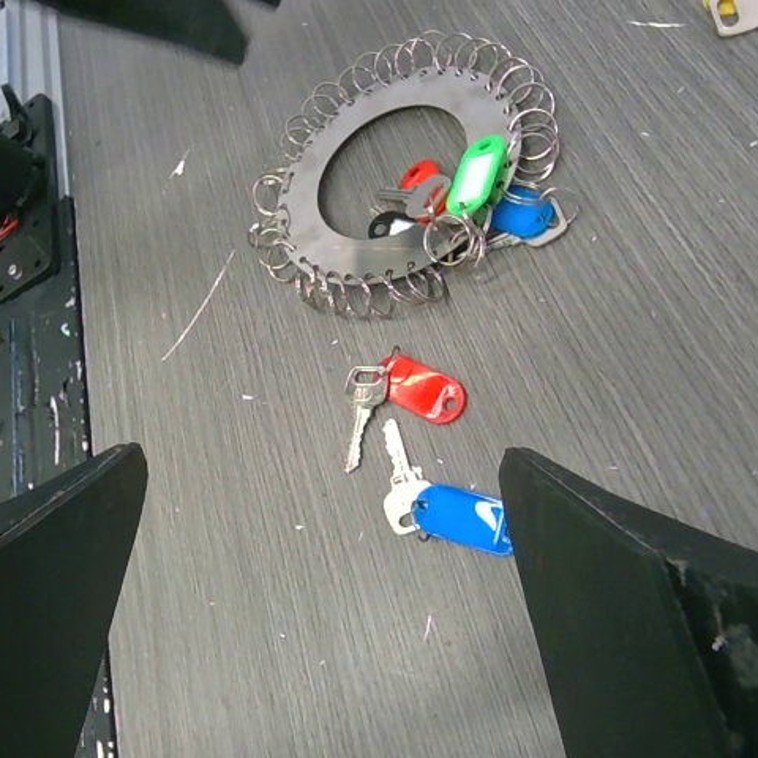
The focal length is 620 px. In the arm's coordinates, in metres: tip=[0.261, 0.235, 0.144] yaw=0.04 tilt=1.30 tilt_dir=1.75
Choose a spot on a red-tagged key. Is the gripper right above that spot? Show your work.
Red-tagged key: pixel (435, 395)
Where the gripper would land: (456, 536)
Offset right in the picture ~ -0.005 m
Offset up in the picture ~ 0.063 m
Picture right, in the arm's axes = (cos(yaw), sin(yaw)) = (cos(0.04), sin(0.04)) = (0.999, 0.040)
Picture up, in the arm's axes = (-sin(yaw), cos(yaw)) = (-0.040, 0.999)
Move = offset right * picture right + offset up * picture up = -0.005 * (0.999, 0.040) + 0.063 * (-0.040, 0.999) = (-0.008, 0.063) m
Goal = tip + move = (0.261, 0.235) + (-0.008, 0.063) = (0.253, 0.298) m
Distance to move = sqrt((-0.008)**2 + 0.063**2) = 0.064 m
Lined up (within 0.02 m)? 0.064 >= 0.02, so no
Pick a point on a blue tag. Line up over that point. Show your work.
Blue tag: pixel (455, 514)
Where the gripper would land: (456, 536)
Offset right in the picture ~ 0.000 m
Offset up in the picture ~ 0.009 m
Picture right, in the arm's axes = (cos(yaw), sin(yaw)) = (cos(0.04), sin(0.04)) = (0.999, 0.040)
Picture up, in the arm's axes = (-sin(yaw), cos(yaw)) = (-0.040, 0.999)
Move = offset right * picture right + offset up * picture up = 0.000 * (0.999, 0.040) + 0.009 * (-0.040, 0.999) = (0.000, 0.009) m
Goal = tip + move = (0.261, 0.235) + (0.000, 0.009) = (0.261, 0.244) m
Distance to move = sqrt(0.000**2 + 0.009**2) = 0.009 m
Lined up before the move (within 0.02 m)? 0.009 < 0.02, so yes
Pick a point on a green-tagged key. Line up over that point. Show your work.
Green-tagged key: pixel (480, 169)
Where the gripper would land: (456, 536)
Offset right in the picture ~ 0.031 m
Offset up in the picture ~ 0.163 m
Picture right, in the arm's axes = (cos(yaw), sin(yaw)) = (cos(0.04), sin(0.04)) = (0.999, 0.040)
Picture up, in the arm's axes = (-sin(yaw), cos(yaw)) = (-0.040, 0.999)
Move = offset right * picture right + offset up * picture up = 0.031 * (0.999, 0.040) + 0.163 * (-0.040, 0.999) = (0.024, 0.164) m
Goal = tip + move = (0.261, 0.235) + (0.024, 0.164) = (0.285, 0.399) m
Distance to move = sqrt(0.024**2 + 0.164**2) = 0.166 m
Lined up before the move (within 0.02 m)? 0.166 >= 0.02, so no
